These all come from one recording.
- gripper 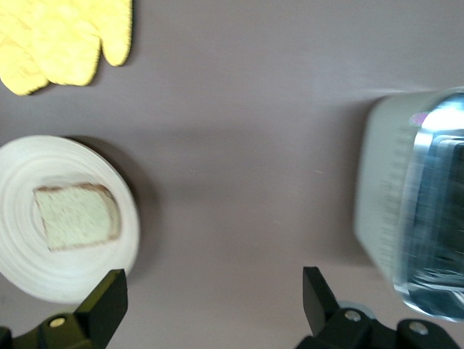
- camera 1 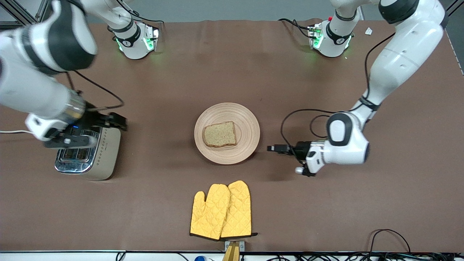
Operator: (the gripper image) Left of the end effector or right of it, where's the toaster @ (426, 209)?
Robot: Right.
